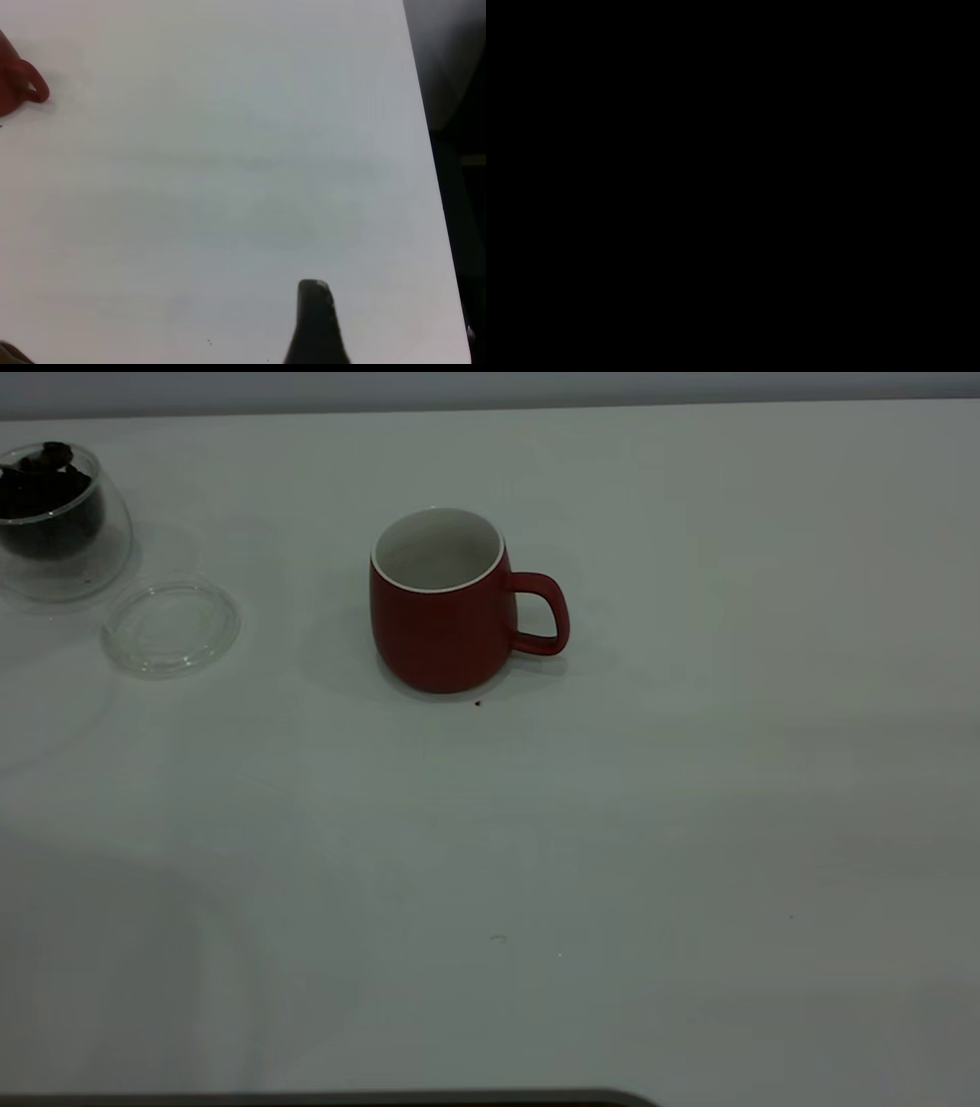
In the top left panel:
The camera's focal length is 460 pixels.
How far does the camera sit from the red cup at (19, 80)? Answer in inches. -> Along the camera's viewing axis, the red cup at (19, 80) is 20.5 in out.
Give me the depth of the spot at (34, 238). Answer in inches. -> The camera is separated from the spot at (34, 238) by 18.9 in.
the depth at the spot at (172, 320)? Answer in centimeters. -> From the lens, the spot at (172, 320) is about 44.7 cm away.
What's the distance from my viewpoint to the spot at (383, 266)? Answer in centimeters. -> The distance from the camera to the spot at (383, 266) is 48.5 cm.
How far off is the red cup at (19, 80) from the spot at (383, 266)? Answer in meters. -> Straight-line distance, the spot at (383, 266) to the red cup at (19, 80): 0.447 m.
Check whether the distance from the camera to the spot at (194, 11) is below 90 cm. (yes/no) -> yes
